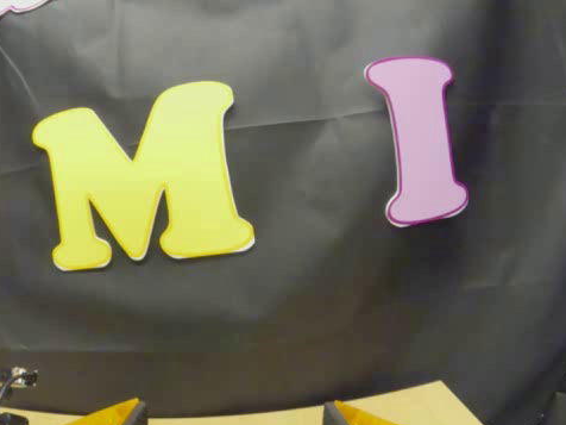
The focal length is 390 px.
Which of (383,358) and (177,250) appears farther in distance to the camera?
(383,358)

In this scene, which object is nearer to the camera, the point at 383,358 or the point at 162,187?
the point at 162,187

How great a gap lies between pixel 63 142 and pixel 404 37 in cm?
63.2

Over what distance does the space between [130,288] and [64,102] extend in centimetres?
38.8

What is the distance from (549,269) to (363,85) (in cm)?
53.4

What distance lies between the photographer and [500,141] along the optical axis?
1.968ft

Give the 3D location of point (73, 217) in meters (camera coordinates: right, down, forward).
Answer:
(-0.347, 0.004, 0.563)

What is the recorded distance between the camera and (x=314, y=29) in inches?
23.45

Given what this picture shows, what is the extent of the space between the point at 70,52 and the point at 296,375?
0.782 metres

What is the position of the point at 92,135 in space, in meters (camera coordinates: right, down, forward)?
(-0.314, -0.153, 0.567)

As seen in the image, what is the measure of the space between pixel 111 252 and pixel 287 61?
463 mm

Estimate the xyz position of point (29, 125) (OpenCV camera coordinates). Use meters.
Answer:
(-0.447, -0.188, 0.555)

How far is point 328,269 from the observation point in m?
0.588

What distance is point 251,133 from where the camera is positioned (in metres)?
0.583

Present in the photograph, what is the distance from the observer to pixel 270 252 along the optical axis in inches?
22.96

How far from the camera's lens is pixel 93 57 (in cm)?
56.7

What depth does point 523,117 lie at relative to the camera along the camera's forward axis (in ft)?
1.964

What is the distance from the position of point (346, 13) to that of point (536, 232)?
57.2cm

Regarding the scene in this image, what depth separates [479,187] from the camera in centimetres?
60.0

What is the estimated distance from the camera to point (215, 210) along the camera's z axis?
579 mm
